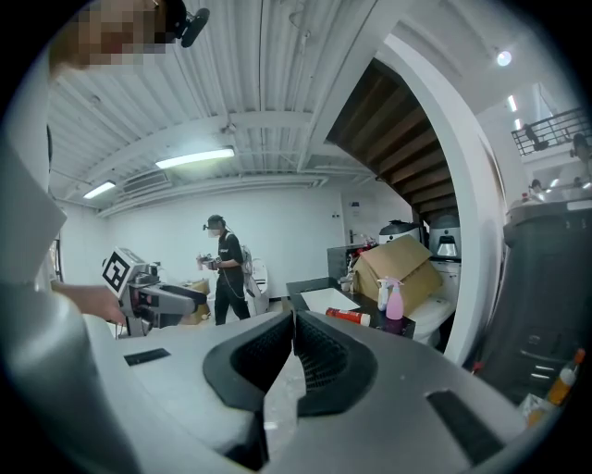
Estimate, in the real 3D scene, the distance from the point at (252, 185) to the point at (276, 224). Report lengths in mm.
Around 964 millimeters, point to point.
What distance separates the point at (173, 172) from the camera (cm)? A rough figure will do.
Looks like 208 centimeters.
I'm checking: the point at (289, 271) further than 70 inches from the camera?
Yes.
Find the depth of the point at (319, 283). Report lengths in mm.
1299 millimeters or so.
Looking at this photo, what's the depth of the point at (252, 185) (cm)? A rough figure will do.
It's 273 centimeters away.
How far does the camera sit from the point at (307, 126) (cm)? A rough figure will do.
About 150 centimeters.
